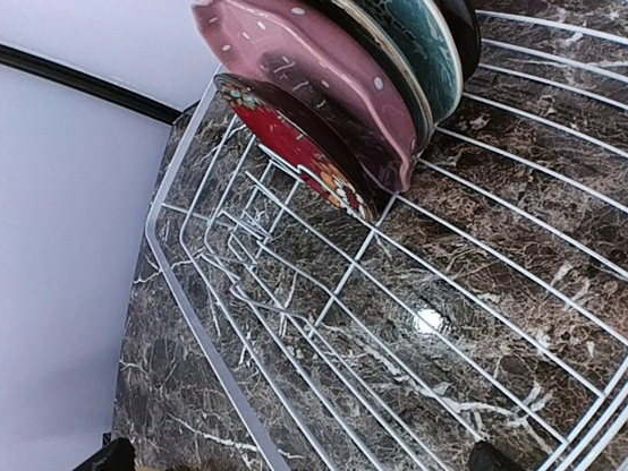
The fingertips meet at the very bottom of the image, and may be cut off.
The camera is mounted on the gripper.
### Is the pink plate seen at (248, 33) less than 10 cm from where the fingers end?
no

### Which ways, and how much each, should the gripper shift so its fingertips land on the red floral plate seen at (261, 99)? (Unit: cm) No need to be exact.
2 cm to the left, then 9 cm up, then 16 cm forward

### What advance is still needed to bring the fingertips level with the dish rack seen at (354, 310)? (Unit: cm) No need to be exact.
21 cm

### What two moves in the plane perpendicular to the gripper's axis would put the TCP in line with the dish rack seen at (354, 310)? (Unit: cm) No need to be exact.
4 cm to the right, then 7 cm down

